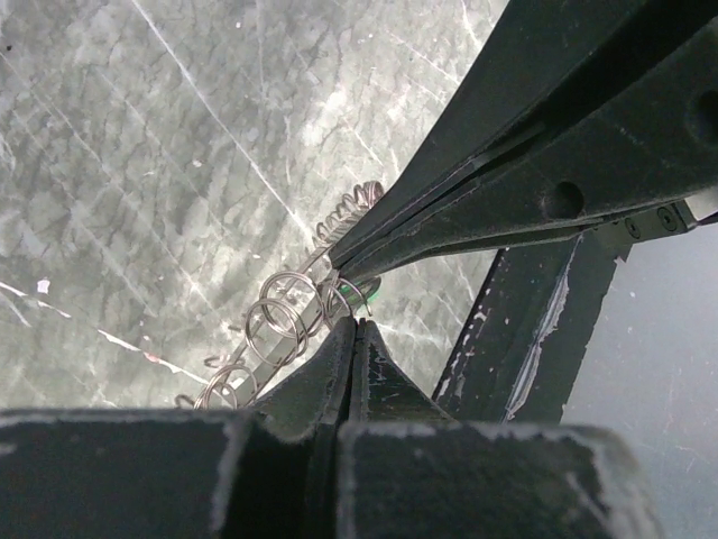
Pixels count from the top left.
Need to know if pixel (443, 40) is further from the camera than pixel (28, 65).
=> yes
Camera-to-pixel (219, 43) range? Roughly is fine.
=> 32cm
What depth would a depth sensor at the camera report for pixel (420, 192)? Roughly is fine.
=> 12cm
Quick one: depth of pixel (328, 129)? Roughly is fine.
=> 34cm
